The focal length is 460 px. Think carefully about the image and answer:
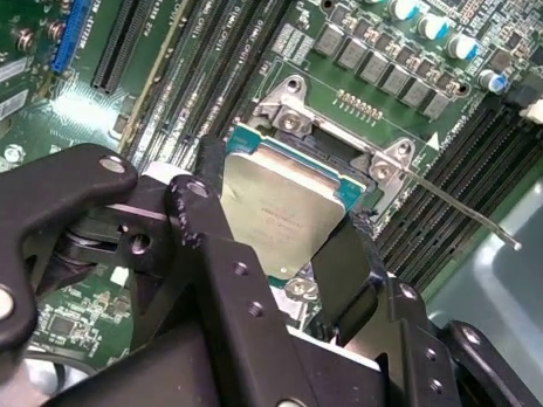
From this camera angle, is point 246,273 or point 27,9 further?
point 27,9

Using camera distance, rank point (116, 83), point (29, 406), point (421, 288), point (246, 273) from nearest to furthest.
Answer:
point (29, 406) < point (246, 273) < point (116, 83) < point (421, 288)

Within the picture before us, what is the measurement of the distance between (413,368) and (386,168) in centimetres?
12.6

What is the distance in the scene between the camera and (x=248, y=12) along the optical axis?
0.578ft

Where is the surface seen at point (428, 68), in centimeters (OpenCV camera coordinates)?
(6.3, -5.4, 19.1)

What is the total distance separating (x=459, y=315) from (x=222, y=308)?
0.182 meters

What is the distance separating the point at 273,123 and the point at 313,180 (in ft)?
0.180

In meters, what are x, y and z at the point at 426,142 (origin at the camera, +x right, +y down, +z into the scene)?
(0.067, -0.026, 0.205)

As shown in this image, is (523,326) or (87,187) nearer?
(87,187)

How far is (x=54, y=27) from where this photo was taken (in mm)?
153

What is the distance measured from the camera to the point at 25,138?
0.194 meters

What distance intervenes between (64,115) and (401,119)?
5.59 inches

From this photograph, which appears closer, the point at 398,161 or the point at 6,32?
the point at 6,32

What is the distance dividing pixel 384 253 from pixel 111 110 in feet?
0.464

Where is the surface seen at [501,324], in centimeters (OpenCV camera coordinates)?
(9.8, 5.2, 20.0)

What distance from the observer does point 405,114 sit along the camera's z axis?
0.199 metres

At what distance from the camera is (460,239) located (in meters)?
0.226

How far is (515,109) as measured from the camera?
185 millimetres

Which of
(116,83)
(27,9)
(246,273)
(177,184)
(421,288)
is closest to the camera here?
(246,273)

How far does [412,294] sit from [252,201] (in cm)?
5.4

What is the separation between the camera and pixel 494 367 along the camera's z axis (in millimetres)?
106

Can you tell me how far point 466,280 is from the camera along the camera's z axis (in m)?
0.229

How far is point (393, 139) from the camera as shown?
20.4cm
